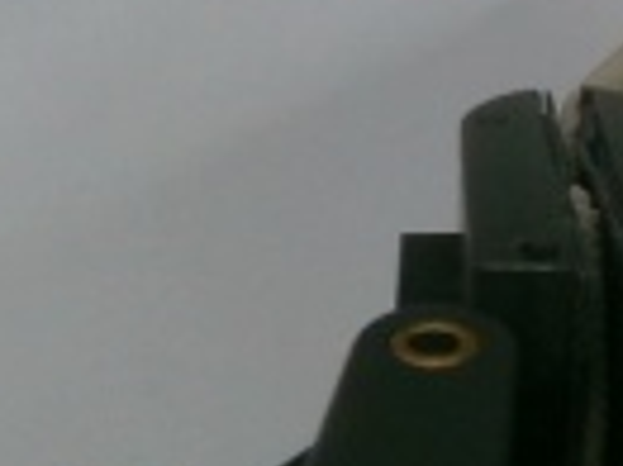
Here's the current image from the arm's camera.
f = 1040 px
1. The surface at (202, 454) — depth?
Estimated at 20 centimeters.
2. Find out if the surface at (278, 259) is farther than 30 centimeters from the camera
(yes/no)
No.
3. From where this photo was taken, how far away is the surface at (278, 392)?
Somewhere near 21 centimeters.
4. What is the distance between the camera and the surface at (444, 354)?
That's 7 centimeters.
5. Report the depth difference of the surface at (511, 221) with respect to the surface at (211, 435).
About -12 centimeters.
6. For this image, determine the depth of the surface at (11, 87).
I'd say 24 centimeters.
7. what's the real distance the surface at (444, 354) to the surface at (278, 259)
The distance is about 14 centimeters.
